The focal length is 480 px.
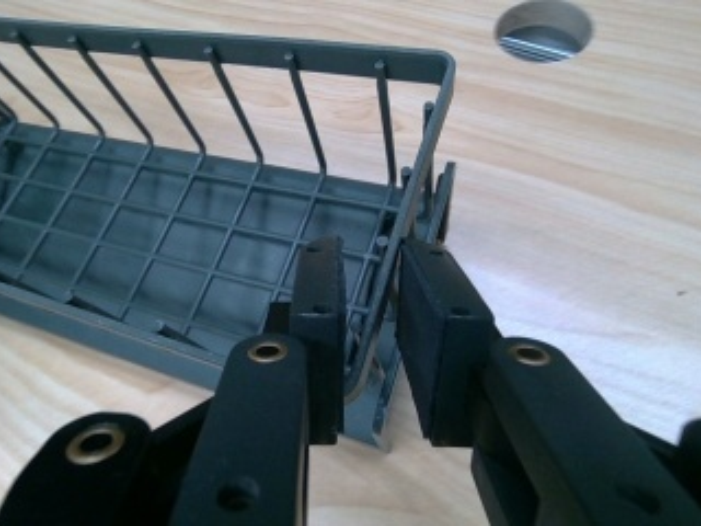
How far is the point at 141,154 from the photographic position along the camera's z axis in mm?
215

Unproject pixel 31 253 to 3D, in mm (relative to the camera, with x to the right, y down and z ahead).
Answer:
(-145, -4, 210)

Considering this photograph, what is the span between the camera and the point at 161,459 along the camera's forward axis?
0.062 metres

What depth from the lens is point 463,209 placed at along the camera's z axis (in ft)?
0.725

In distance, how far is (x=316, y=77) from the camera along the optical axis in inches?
10.74

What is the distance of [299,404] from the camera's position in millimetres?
61

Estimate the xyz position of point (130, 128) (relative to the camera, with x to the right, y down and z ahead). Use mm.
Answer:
(-131, -80, 278)

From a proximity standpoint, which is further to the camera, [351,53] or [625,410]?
[625,410]

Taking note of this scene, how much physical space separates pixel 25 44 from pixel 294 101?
0.133m

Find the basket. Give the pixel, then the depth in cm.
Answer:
(141,239), 20.8 cm

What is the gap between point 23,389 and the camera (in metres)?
0.213

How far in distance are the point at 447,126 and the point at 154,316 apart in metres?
0.167

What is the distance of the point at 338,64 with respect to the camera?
124 mm

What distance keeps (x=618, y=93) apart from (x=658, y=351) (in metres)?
0.130

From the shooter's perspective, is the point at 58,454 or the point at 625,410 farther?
the point at 625,410

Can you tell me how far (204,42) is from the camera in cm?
14.0

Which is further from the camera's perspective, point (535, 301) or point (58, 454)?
point (535, 301)

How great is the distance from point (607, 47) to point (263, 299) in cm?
22.0
